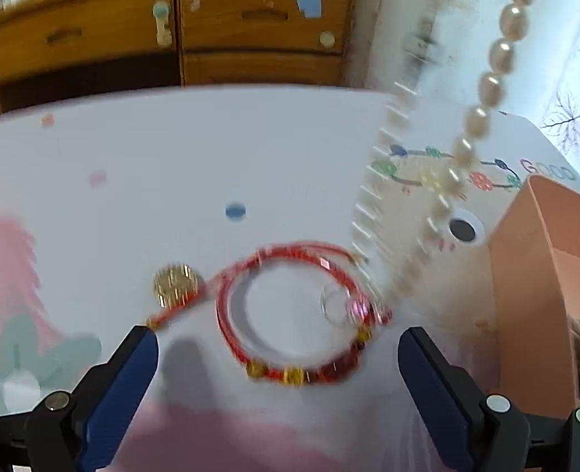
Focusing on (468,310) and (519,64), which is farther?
(519,64)

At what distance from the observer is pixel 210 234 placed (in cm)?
16.3

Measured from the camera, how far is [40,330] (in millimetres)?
119

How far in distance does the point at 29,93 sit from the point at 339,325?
35.98 inches

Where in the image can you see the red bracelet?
[276, 367]

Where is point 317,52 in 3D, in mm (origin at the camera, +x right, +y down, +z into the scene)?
(59, -375, 638)

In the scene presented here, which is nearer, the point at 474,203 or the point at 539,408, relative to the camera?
the point at 539,408

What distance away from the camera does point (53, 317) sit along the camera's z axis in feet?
0.408

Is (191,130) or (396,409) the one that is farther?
(191,130)

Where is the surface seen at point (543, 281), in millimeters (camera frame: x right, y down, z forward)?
(106, 18, 114)

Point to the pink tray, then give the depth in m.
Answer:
[551, 286], 0.108 m

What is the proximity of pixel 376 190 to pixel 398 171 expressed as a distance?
29 mm

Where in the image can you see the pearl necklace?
(497, 53)

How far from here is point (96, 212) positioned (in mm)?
166

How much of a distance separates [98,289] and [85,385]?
7.6 cm

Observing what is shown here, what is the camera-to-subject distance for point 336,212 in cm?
18.2

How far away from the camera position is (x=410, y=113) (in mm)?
268

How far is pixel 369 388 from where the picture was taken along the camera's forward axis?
12.2 cm

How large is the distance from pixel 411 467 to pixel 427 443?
0.012 m

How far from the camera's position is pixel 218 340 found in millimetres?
129
